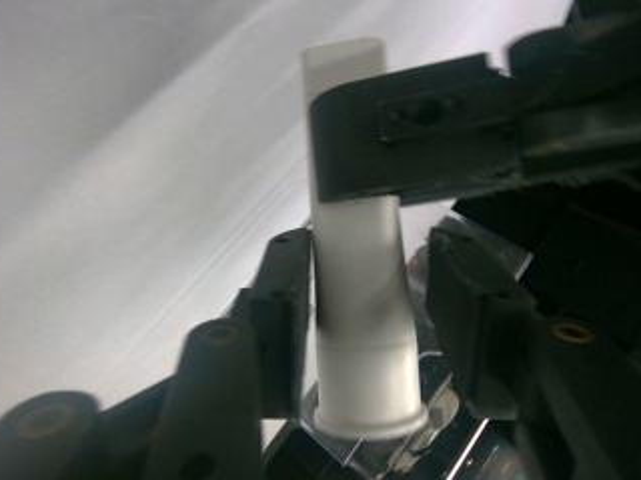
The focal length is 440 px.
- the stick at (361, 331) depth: 3.6 in
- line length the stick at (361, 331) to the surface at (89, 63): 3.4 in
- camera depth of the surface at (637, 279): 64.8 in
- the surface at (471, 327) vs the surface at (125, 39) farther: the surface at (125, 39)
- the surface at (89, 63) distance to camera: 4.0 in
